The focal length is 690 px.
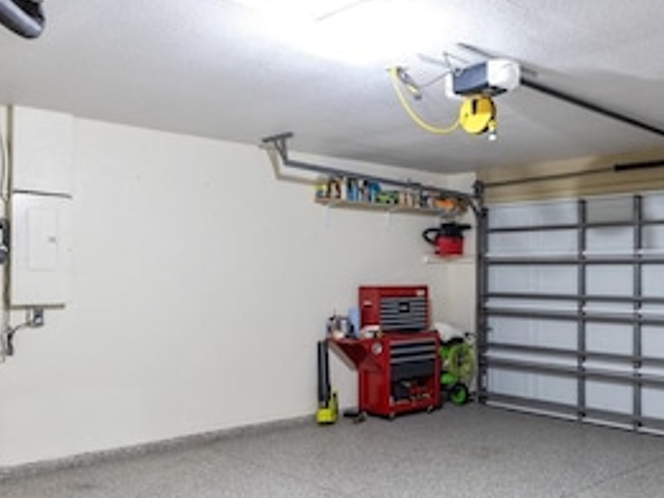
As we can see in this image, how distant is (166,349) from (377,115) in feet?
7.54

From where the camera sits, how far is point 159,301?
5.32 metres

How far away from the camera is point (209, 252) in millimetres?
5557

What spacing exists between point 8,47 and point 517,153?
151 inches

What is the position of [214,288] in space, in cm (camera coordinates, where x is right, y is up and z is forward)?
(-84, -32, 557)

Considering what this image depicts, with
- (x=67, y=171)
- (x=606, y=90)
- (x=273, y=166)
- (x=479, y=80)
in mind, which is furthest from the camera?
(x=273, y=166)

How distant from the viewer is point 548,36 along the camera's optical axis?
2994 millimetres

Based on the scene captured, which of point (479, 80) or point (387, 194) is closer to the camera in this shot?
point (479, 80)

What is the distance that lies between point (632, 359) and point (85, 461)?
13.7ft

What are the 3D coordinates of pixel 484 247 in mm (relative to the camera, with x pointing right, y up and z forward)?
(1574, 10, 6834)

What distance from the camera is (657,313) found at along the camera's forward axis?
530 centimetres

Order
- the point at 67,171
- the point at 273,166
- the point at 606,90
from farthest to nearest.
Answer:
the point at 273,166, the point at 67,171, the point at 606,90

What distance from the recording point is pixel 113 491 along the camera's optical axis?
13.9 feet

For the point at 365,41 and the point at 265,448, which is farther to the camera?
the point at 265,448

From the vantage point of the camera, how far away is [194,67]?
12.4 ft

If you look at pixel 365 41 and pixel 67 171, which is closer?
pixel 365 41

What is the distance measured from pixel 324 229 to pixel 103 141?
74.4 inches

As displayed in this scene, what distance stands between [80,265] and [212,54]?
2115 mm

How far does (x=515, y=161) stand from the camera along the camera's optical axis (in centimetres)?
630

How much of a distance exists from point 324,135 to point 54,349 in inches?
93.0

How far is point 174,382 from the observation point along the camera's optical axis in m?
5.34

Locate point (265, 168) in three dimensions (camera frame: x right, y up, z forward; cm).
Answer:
(-48, 64, 586)

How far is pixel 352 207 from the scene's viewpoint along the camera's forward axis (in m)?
6.37
